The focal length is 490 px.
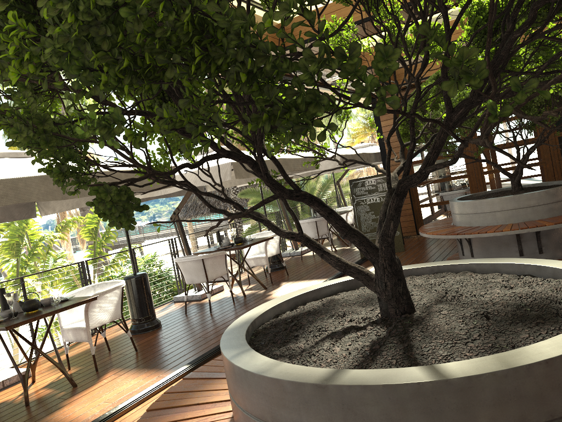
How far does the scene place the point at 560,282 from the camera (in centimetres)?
208

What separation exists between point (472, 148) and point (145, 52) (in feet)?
30.8

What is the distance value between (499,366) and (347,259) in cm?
754

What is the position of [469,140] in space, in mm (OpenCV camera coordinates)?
(487, -158, 1258)

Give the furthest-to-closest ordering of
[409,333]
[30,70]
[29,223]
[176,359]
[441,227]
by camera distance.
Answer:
[29,223], [441,227], [176,359], [409,333], [30,70]

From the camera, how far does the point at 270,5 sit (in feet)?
8.14

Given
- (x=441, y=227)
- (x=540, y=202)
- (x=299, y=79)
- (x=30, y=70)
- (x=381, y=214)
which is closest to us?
(x=299, y=79)

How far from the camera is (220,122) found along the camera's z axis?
2.90 ft

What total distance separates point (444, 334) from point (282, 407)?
1.92 feet

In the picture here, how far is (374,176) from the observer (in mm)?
8826

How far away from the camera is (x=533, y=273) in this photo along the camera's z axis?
2301 mm

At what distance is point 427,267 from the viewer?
2704mm

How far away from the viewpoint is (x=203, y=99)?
2.88 ft

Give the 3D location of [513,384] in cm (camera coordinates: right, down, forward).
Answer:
(60, 47, 126)

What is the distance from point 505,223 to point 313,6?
3715 mm

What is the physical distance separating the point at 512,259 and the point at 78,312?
14.6 feet

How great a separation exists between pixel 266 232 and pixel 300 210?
6752 mm

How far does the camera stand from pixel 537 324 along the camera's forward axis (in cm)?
162

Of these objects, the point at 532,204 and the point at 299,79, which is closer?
the point at 299,79

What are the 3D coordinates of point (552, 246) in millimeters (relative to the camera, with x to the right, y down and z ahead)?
(3196, 526, 5730)

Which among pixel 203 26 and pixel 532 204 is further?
pixel 532 204

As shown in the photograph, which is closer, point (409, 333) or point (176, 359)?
point (409, 333)

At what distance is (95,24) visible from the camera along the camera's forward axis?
0.82 meters
